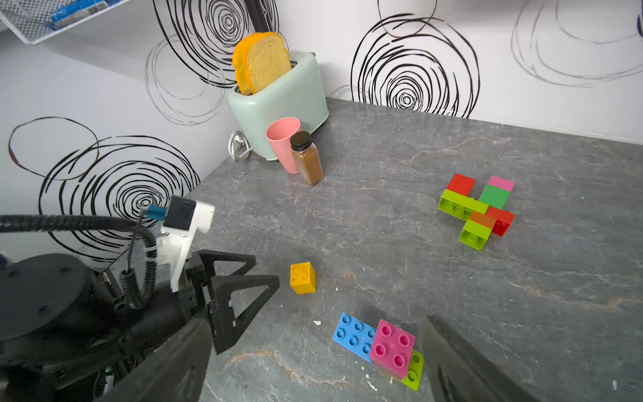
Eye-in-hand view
Query: from the fingertips, is the blue brick at pixel x=353, y=335 under 34 centimetres away
Write 1 for yes and 0 for no.
Result: 1
Query: my fingertips and the pink brick at pixel x=391, y=349: how far apart? Reply in plain English.
Result: The pink brick at pixel x=391, y=349 lies roughly 14.2 centimetres from the fingertips.
Query: Which do the jaws come closer to, the yellow brick at pixel x=302, y=272 or the small jar? Reply in plain English.
Result: In the comparison of the yellow brick at pixel x=302, y=272 and the small jar, the gripper's nearest is the yellow brick.
